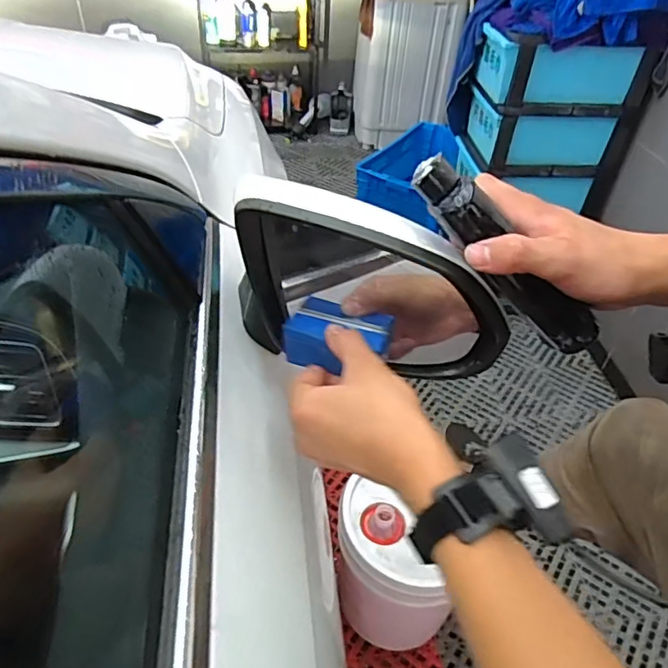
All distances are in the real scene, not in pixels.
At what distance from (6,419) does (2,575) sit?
14.7cm

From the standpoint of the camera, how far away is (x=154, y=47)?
1365 mm

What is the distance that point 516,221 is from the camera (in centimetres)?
36.6

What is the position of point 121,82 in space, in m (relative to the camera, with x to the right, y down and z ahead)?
(-0.540, -0.640, 1.401)

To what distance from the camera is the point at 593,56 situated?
142.5 centimetres

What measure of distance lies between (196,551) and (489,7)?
1.700 meters

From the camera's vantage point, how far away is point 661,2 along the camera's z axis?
1.356 m

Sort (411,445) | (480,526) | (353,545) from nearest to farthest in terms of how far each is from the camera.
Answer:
(480,526) < (411,445) < (353,545)

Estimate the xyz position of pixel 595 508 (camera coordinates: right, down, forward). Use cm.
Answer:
(32.3, 21.6, 68.0)

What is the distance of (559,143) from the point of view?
5.269 ft

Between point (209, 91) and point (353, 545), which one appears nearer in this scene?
point (353, 545)

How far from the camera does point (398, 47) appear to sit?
263.7 centimetres

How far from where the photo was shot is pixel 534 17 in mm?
1393

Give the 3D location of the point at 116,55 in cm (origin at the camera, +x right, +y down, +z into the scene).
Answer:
(-54.3, -69.6, 137.5)

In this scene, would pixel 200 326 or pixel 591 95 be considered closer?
pixel 200 326

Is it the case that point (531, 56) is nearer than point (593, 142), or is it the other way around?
point (531, 56)

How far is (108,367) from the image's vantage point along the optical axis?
1.566 ft

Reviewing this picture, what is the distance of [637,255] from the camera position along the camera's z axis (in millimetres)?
343

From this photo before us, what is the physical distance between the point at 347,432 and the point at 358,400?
0.022 metres

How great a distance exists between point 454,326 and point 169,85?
1.230 m

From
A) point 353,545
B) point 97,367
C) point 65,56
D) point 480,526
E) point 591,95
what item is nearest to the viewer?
point 480,526

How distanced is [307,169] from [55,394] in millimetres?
2322

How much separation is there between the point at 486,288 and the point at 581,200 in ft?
4.981
